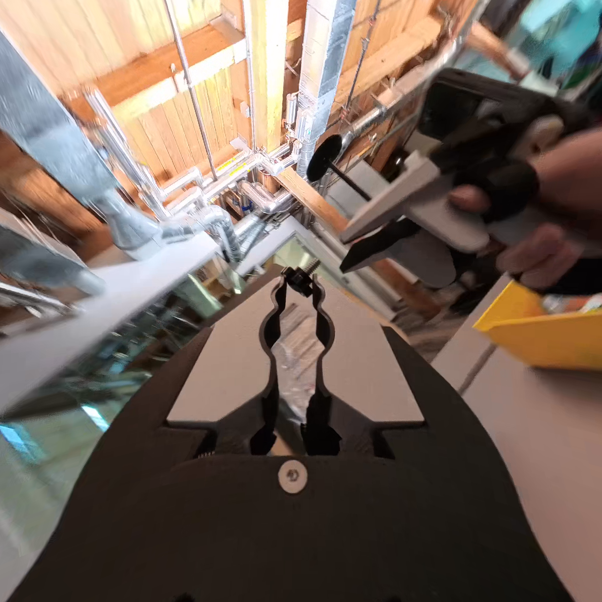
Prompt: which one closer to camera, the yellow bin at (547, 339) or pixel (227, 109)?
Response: Should be the yellow bin at (547, 339).

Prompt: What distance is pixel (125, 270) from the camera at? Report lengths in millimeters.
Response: I'd estimate 2754 millimeters.

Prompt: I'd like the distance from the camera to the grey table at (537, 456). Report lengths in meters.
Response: It's 0.305 meters away.

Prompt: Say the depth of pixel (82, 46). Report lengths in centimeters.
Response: Depth: 172.5 centimeters.

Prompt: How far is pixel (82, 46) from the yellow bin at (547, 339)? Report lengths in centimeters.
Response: It comes to 290.8 centimeters.

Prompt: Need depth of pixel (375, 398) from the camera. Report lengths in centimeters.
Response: Roughly 6.9 centimeters from the viewpoint.

